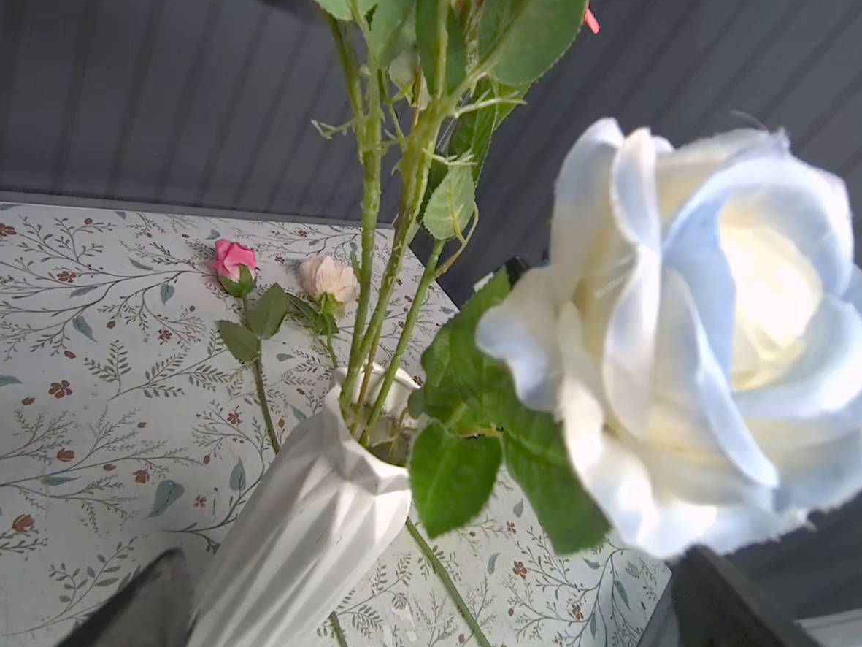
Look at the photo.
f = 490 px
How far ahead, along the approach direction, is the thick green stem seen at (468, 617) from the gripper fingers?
Around 221 mm.
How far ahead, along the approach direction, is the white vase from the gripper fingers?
Around 109 mm.
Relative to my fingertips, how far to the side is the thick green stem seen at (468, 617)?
Right: 36 mm.
